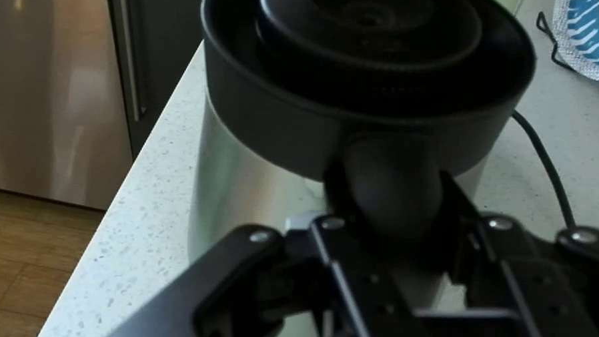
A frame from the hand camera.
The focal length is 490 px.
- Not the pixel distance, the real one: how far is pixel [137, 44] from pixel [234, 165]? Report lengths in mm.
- 879 mm
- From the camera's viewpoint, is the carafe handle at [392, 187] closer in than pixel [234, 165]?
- yep
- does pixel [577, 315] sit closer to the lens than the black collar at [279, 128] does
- yep
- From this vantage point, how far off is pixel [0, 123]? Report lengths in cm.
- 119.4 cm
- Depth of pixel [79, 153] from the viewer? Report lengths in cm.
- 122.7 cm
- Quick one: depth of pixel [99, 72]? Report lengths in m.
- 1.019 m
